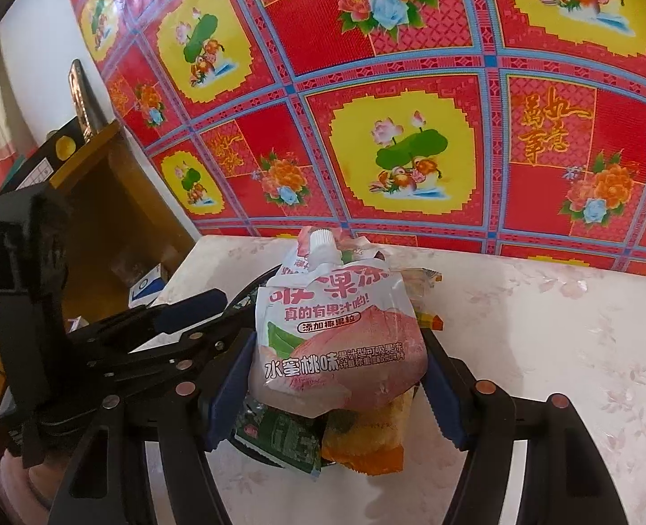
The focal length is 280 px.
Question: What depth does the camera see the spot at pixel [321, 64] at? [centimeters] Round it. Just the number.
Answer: 16

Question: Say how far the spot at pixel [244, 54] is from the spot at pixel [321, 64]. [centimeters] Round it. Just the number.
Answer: 7

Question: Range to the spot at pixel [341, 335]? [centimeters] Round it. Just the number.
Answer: 10

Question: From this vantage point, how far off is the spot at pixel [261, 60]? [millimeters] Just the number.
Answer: 170

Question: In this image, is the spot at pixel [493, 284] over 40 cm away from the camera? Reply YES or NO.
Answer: NO

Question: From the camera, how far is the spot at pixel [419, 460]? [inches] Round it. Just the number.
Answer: 5

